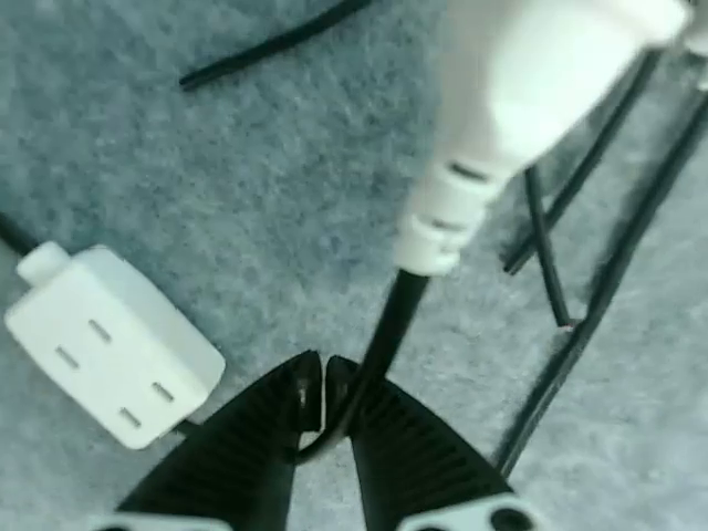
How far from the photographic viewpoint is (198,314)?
0.462ft

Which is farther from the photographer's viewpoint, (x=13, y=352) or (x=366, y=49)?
(x=13, y=352)

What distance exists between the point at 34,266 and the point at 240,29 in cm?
7.7

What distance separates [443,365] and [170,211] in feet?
0.288

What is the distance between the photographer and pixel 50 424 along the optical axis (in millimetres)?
151

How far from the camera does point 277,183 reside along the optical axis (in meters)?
0.130

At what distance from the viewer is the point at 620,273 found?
0.137 m

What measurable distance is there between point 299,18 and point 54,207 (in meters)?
0.079

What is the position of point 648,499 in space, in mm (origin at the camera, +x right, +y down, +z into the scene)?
(94, 78, 167)

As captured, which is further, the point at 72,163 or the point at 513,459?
the point at 513,459

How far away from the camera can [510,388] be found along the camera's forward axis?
5.96 inches

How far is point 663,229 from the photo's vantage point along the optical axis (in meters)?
0.138

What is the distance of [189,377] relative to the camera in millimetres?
126

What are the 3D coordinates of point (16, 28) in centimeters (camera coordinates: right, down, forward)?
(-8.3, -5.6, 11.7)

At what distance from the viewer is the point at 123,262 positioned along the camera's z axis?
133 millimetres

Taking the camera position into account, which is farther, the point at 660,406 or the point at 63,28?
the point at 660,406

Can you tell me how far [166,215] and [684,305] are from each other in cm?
14.8

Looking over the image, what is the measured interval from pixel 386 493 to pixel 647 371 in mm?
106

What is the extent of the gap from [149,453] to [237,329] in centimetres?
5.2

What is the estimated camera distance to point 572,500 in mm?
166

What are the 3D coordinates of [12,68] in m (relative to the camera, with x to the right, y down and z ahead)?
(-0.085, -0.048, 0.120)
